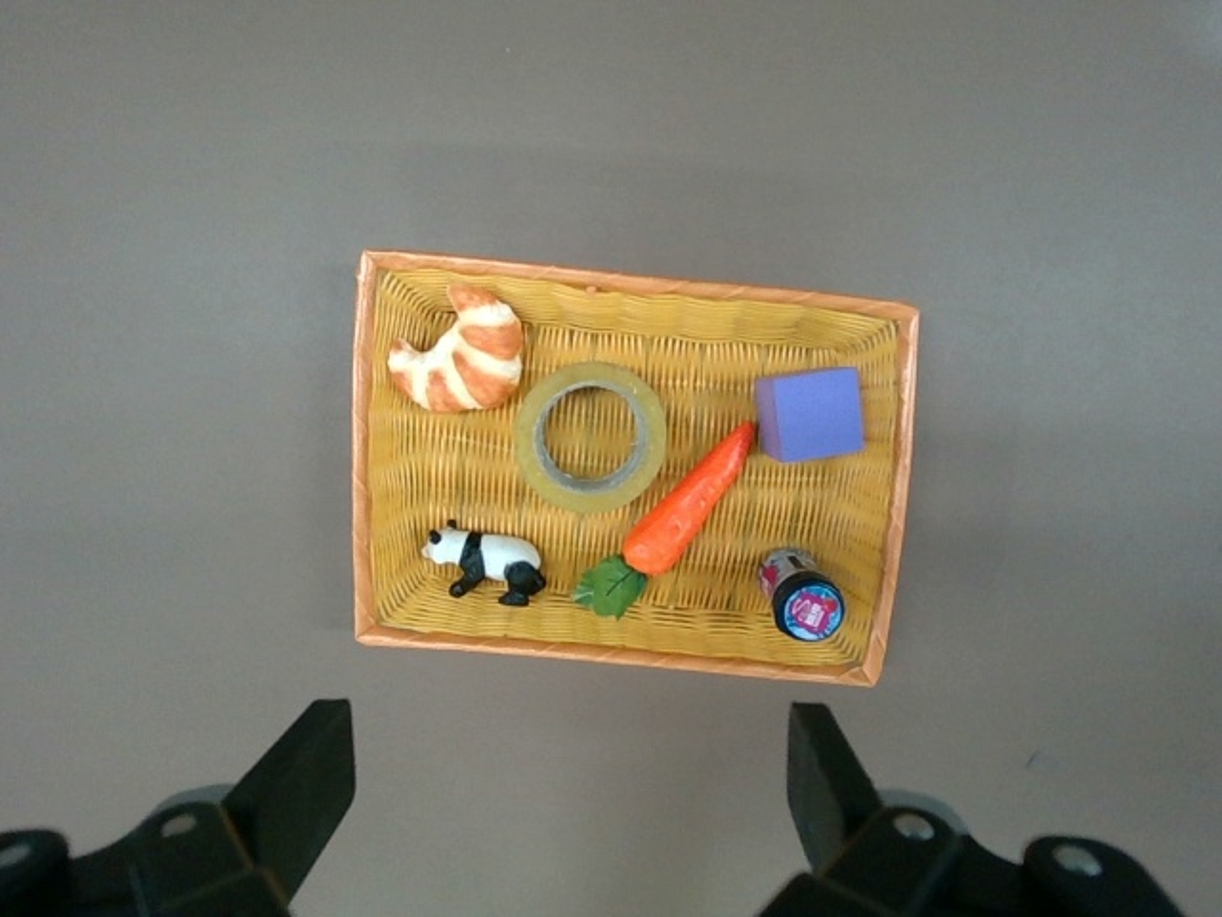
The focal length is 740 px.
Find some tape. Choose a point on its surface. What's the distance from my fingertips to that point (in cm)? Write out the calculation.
Where the fingertips would meet: pixel (570, 746), depth: about 16.4 cm
Tape: pixel (583, 495), depth: about 54.9 cm
Ahead = object depth - fingertip depth = 54.9 - 16.4 = 38.5 cm
Right of the fingertips: about -1.5 cm
Down from the fingertips: about -4.1 cm
Straight-line distance = sqrt(ahead^2 + right^2 + down^2) = sqrt(38.5^2 + (-1.5)^2 + (-4.1)^2) = 38.7 cm
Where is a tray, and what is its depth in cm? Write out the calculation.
Location: (697, 342)
Edges: (353, 445), (905, 491)
Size in pixels = sqrt((905 - 353)^2 + (491 - 445)^2) = 554 px
Real size: about 39.6 cm
Depth = focal length * real size / size in pixels = 740 * 39.6 / 554 = 52.9 cm
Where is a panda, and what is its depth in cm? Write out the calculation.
Location: (503, 558)
Edges: (422, 550), (544, 583)
Size in pixels = sqrt((544 - 422)^2 + (583 - 550)^2) = 126 px
Real size: about 9.7 cm
Depth = focal length * real size / size in pixels = 740 * 9.7 / 126 = 57.0 cm
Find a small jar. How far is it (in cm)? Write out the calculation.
Location: (808, 602)
Edges: (773, 605), (831, 582)
Size in pixels = sqrt((831 - 773)^2 + (605 - 582)^2) = 62 px
Real size: about 4.4 cm
Depth = focal length * real size / size in pixels = 740 * 4.4 / 62 = 52.5 cm
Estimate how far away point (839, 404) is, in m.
0.522
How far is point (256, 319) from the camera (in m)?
0.575
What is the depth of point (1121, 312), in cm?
58.5
